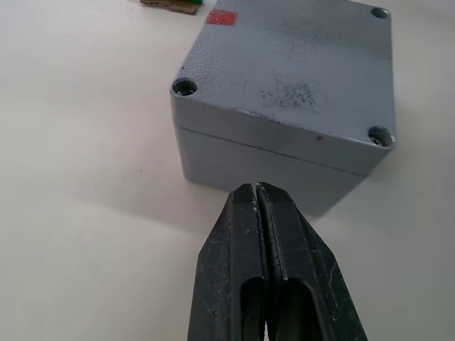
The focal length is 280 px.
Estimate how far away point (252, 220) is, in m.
0.070
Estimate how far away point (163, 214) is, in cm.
11.1
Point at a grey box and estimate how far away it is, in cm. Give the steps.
Pixel: (281, 90)
Edge pixels: (172, 107), (393, 107)
Apparent size = 393 - 172 = 221 px
Real size: about 6.5 cm
Distance = focal length * real size / apparent size = 280 * 6.5 / 221 = 8.2 cm
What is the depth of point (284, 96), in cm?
8.2
